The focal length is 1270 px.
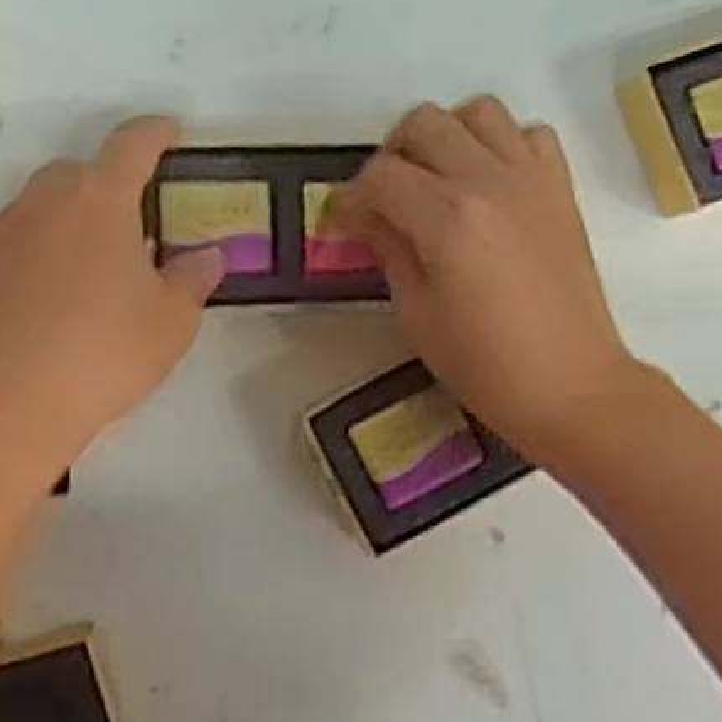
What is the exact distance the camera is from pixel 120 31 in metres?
0.449

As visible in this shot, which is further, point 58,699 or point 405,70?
point 405,70

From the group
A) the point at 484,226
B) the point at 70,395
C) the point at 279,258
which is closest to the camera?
the point at 70,395

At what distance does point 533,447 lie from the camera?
392mm

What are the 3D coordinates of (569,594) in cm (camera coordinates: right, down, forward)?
(7.7, 8.6, 48.3)

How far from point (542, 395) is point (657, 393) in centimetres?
3.5

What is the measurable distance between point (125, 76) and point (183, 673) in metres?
0.215

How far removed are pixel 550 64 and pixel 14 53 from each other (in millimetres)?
198

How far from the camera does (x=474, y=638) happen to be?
1.572 feet

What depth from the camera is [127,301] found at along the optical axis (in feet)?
1.174

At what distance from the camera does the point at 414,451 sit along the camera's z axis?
44.0cm

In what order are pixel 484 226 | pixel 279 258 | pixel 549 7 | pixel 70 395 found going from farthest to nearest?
pixel 549 7 → pixel 279 258 → pixel 484 226 → pixel 70 395

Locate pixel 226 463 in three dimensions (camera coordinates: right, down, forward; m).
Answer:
(-0.049, 0.037, 0.461)

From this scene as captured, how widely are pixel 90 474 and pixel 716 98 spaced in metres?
0.263

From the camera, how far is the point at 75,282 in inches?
13.93

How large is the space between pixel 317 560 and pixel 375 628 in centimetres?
3.3

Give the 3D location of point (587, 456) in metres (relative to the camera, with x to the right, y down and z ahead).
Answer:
(0.067, 0.028, 0.382)

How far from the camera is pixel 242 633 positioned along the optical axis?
1.522ft

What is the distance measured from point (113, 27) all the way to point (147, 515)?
176 millimetres

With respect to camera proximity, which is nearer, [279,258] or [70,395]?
[70,395]

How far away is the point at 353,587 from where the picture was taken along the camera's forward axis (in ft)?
1.546

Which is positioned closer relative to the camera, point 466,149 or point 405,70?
point 466,149

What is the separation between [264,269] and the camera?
432 millimetres
